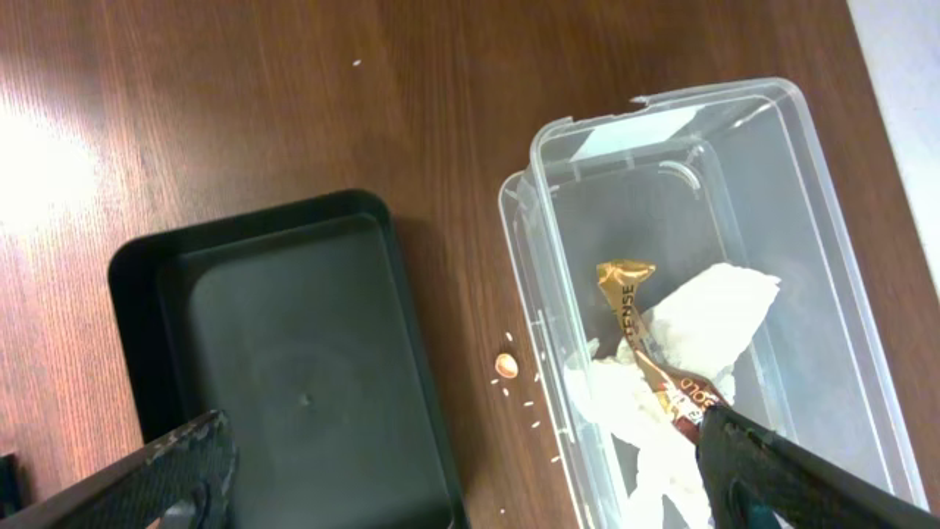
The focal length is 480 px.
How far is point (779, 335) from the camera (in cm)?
37.5
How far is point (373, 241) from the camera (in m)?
0.37
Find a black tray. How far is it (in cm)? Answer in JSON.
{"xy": [262, 299], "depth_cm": 35.2}
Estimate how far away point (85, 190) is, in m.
0.35
